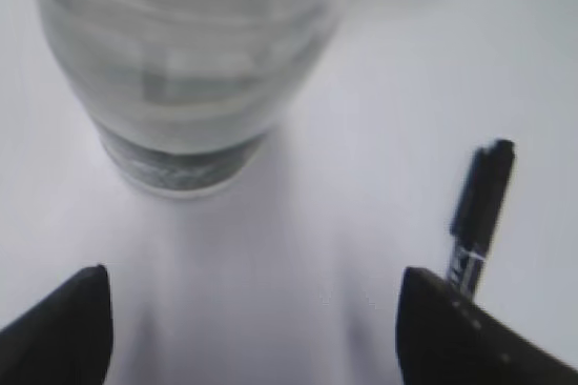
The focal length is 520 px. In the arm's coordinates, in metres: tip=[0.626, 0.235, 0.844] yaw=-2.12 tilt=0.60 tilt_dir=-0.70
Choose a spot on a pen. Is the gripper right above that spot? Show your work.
Pen: pixel (474, 225)
Where the gripper would land: (229, 295)
Gap right in the picture ≈ 0.088 m
Gap up in the picture ≈ 0.025 m
Picture right, in the arm's axes = (cos(yaw), sin(yaw)) = (cos(-2.12), sin(-2.12)) = (-0.522, -0.853)
Picture up, in the arm's axes = (-sin(yaw), cos(yaw)) = (0.853, -0.522)
Move = gap right × picture right + gap up × picture up = 0.088 × (-0.522, -0.853) + 0.025 × (0.853, -0.522) = (-0.025, -0.088) m
Target = tip + move = (0.626, 0.235) + (-0.025, -0.088) = (0.601, 0.147) m
Distance to move = √((-0.025)² + (-0.088)²) = 0.091 m
Lined up (within 0.02 m)? 0.091 ≥ 0.02, so no
